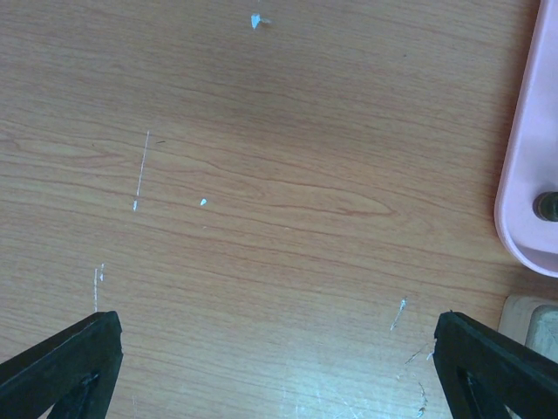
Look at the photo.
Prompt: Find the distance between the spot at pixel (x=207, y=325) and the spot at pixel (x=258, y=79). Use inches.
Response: ~5.6 inches

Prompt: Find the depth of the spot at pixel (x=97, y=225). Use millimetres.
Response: Its depth is about 197 millimetres.

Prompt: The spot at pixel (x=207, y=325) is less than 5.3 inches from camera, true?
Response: No

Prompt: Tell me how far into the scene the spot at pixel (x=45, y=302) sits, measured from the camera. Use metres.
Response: Around 0.199 metres.

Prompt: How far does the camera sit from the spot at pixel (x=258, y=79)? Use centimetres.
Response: Somewhere near 19.1 centimetres.

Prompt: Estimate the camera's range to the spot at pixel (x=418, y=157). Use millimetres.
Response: Around 190 millimetres.

